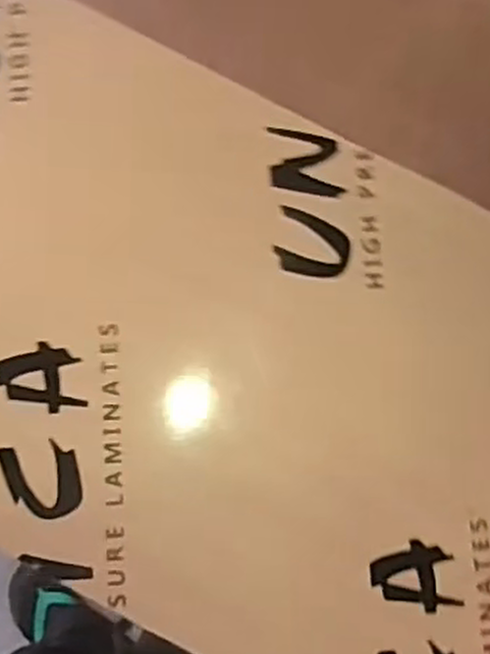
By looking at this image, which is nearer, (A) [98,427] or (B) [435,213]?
(A) [98,427]

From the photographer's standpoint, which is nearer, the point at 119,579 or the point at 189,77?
the point at 119,579

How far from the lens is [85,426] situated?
1.816ft

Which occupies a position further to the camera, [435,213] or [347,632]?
[435,213]

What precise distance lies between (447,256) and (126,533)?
1.015 feet

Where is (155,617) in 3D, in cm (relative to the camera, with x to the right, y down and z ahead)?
(-6.2, 19.9, 53.9)

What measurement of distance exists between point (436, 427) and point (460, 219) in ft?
0.519

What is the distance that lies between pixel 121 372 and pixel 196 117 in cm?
19.8

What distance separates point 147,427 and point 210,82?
0.262m

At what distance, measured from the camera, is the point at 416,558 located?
574 millimetres

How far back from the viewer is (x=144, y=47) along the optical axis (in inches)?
23.87

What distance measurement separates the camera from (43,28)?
23.50 inches

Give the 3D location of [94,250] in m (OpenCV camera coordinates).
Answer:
(-0.111, -0.056, 0.581)

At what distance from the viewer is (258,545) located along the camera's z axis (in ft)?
1.853

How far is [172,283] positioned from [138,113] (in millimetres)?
131

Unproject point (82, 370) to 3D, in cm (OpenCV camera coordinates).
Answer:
(-11.6, 3.1, 56.0)

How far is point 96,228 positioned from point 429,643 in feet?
1.228

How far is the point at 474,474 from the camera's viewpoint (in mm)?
593

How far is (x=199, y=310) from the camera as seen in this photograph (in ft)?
1.915

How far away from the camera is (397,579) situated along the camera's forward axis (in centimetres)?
57.0

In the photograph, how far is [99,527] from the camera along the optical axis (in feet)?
1.779
